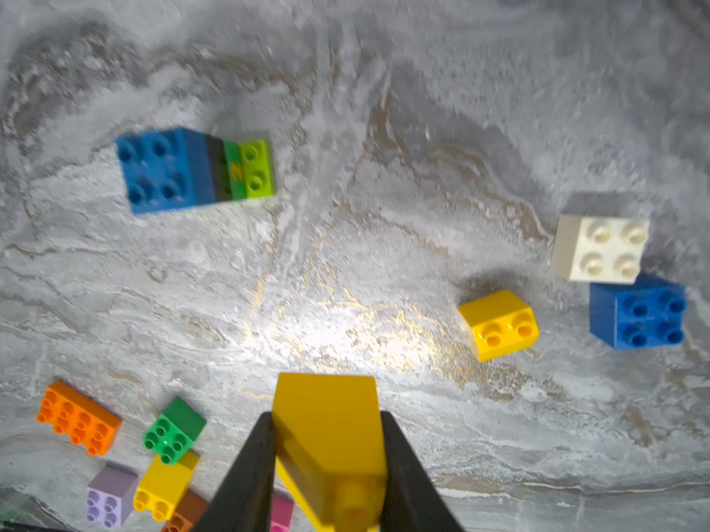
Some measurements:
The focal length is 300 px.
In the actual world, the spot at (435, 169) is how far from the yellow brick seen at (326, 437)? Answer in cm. About 14.9 centimetres.
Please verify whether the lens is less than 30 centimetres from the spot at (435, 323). Yep.
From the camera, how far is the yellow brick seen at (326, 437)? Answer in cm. About 8.1 centimetres.
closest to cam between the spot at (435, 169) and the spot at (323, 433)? The spot at (323, 433).
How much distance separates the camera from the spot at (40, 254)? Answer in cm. About 20.3 centimetres.
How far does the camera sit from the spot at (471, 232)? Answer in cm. About 18.8 centimetres.
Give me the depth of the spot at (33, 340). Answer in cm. About 22.1 centimetres.
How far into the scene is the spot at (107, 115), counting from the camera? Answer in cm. About 17.9 centimetres.
